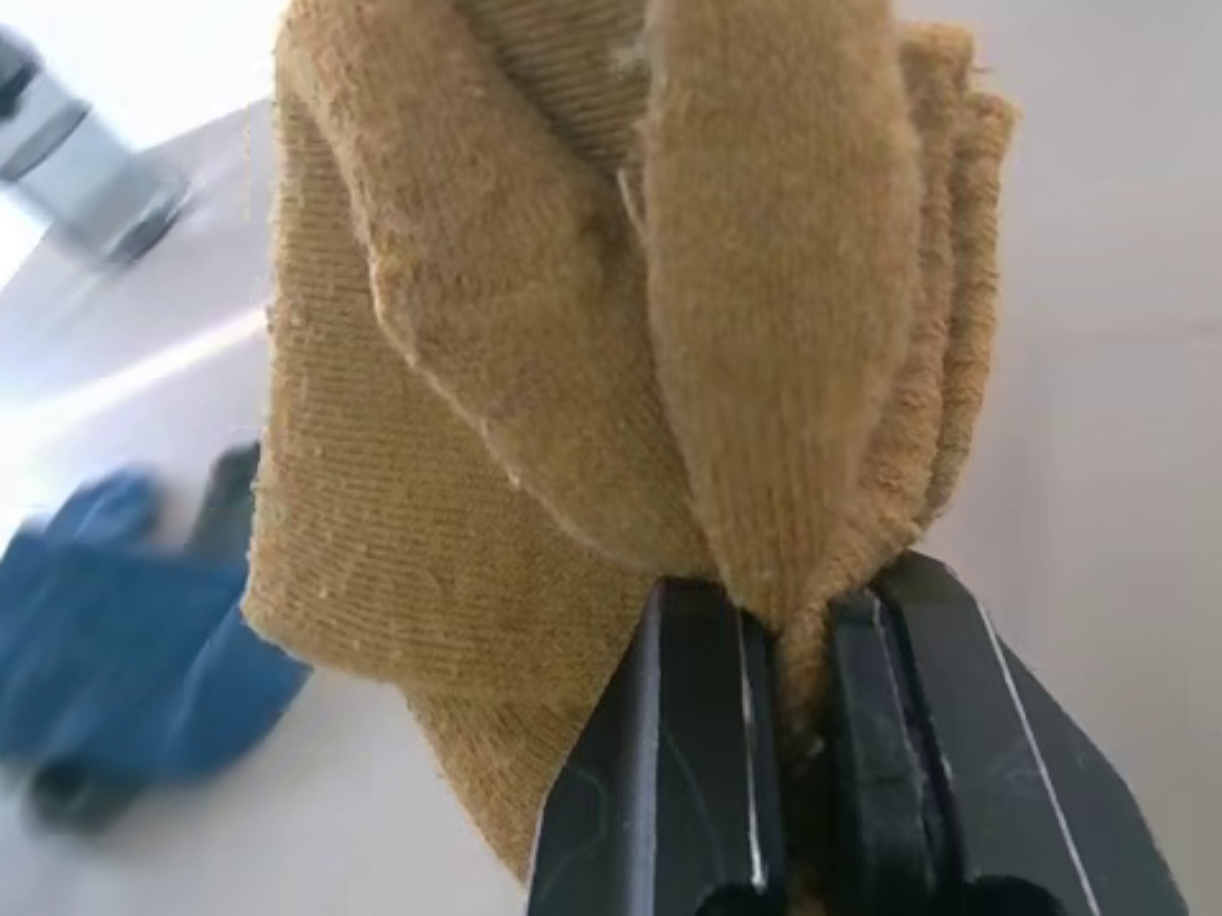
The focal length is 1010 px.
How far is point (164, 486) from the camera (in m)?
0.467
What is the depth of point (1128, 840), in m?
0.060
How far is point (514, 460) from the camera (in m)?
0.084
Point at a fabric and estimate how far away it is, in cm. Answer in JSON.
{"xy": [633, 205], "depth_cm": 7.5}
